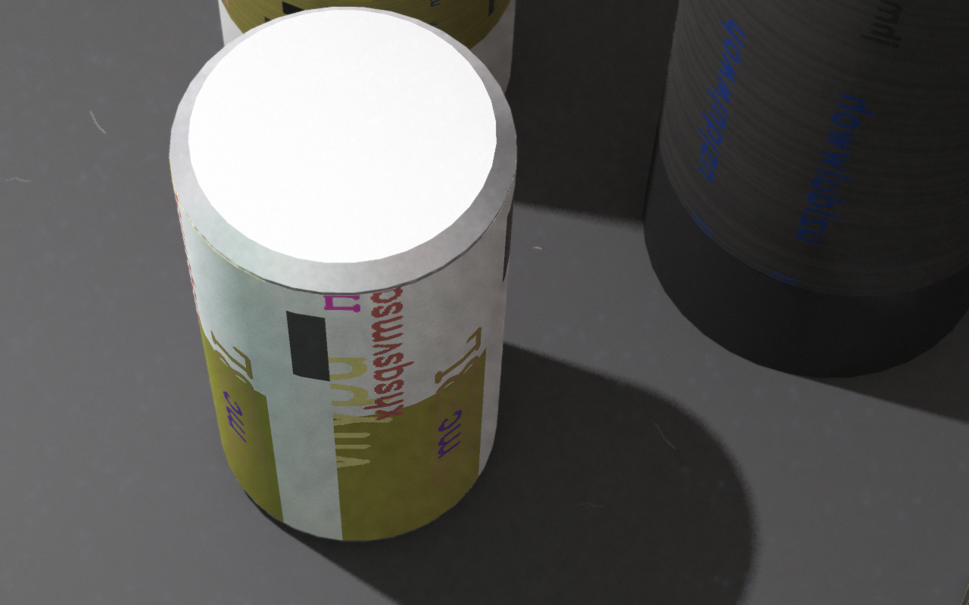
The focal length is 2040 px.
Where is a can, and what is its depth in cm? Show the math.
Position in the image: (349, 264)
Edge pixels: (190, 274), (507, 274)
Size in the image = 507 - 190 = 317 px
Real size ≈ 6.3 cm
Depth = focal length · real size / size in the image = 2040 · 6.3 / 317 = 40.5 cm
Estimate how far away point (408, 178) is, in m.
0.379
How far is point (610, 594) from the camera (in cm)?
46.9
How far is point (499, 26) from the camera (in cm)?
50.4
